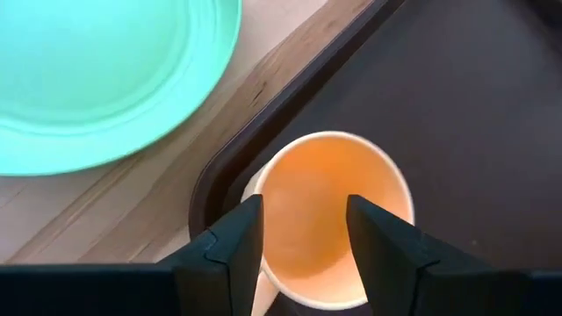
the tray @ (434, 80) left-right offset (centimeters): right by 14.5
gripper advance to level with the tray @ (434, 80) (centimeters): 20.7
